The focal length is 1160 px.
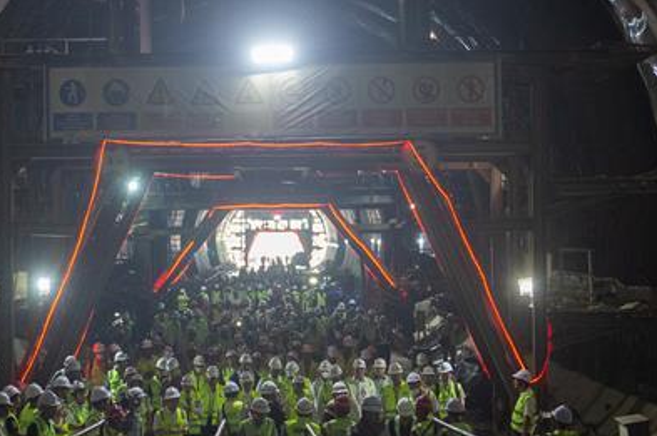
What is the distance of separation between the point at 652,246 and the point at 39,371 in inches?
421

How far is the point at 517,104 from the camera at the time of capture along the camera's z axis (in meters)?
22.5

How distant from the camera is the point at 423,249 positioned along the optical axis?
38.2m

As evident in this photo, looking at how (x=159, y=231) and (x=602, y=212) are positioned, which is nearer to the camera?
(x=602, y=212)

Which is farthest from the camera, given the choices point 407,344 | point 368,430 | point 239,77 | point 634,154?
point 407,344

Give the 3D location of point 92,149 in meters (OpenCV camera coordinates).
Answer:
(-3.50, -1.01, 16.95)

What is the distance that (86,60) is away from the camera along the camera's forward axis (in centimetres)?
1688

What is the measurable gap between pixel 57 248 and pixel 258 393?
1167 cm

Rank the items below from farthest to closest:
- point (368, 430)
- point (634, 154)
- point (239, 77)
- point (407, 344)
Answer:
point (407, 344) → point (634, 154) → point (239, 77) → point (368, 430)

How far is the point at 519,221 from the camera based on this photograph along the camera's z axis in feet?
58.2

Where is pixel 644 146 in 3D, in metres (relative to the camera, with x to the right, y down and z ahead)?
(5.54, -1.28, 20.81)

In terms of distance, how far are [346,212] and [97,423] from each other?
49581mm

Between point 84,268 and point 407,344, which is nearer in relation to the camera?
point 84,268

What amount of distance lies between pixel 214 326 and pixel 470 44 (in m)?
10.7

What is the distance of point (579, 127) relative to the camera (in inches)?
908

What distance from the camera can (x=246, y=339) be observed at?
31.3 meters

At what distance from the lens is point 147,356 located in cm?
2193

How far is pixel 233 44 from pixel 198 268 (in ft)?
135

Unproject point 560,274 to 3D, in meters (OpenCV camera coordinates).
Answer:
(4.33, 1.05, 22.17)

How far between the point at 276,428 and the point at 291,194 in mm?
10890

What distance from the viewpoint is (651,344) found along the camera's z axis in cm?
1899

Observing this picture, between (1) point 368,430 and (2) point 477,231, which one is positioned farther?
(2) point 477,231

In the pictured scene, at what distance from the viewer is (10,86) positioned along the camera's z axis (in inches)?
673
